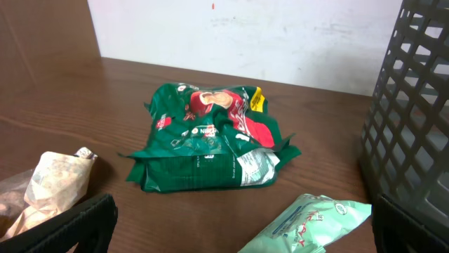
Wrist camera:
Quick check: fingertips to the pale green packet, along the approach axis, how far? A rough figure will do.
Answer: 84 millimeters
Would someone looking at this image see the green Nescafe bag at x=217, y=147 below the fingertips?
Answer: No
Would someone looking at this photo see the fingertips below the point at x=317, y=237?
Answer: No
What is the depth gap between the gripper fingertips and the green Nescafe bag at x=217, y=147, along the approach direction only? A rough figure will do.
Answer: 166 millimeters
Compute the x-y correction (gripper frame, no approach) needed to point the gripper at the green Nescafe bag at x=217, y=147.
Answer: 10 millimeters to the left, 72 millimeters down
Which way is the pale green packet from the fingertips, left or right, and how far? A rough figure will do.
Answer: 88 millimeters to the right
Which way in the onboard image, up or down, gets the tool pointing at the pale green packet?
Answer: Down
